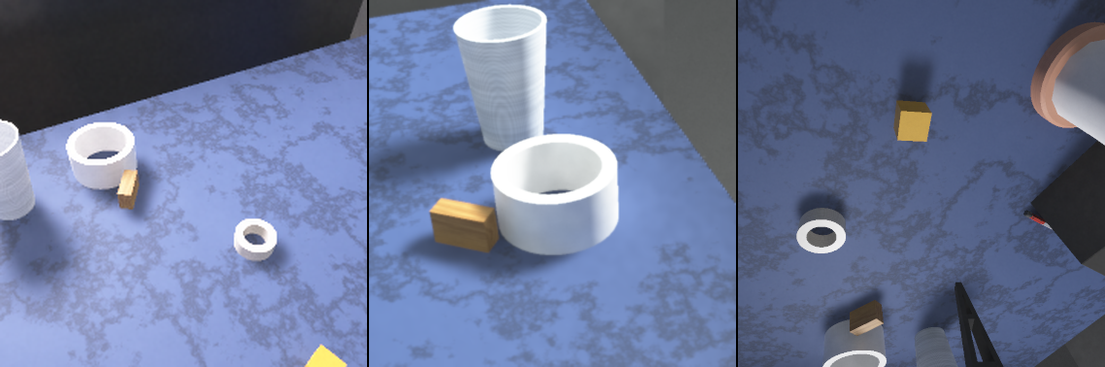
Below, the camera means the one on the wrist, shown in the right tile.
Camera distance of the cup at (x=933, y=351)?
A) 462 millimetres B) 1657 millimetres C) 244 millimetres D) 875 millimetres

A)

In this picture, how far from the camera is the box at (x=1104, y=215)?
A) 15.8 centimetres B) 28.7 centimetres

B)

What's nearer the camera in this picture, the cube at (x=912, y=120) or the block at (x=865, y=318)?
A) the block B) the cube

B)

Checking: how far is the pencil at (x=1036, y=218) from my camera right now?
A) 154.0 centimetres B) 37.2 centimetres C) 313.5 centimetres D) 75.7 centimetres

B)

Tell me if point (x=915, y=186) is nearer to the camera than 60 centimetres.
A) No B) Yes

B)

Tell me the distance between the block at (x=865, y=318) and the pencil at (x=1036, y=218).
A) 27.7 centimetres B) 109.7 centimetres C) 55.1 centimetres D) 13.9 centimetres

A)

